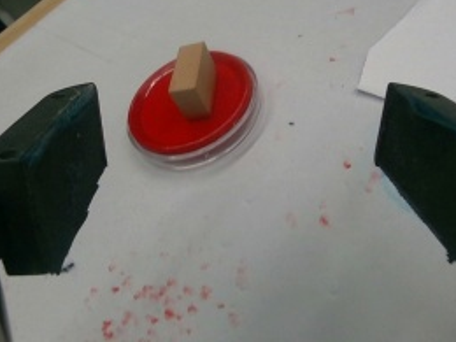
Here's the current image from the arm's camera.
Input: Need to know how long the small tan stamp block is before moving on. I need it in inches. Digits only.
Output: 1.6
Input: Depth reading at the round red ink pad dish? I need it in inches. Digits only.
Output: 8.6
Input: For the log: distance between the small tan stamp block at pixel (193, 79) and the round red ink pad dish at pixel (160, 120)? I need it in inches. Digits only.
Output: 1.6
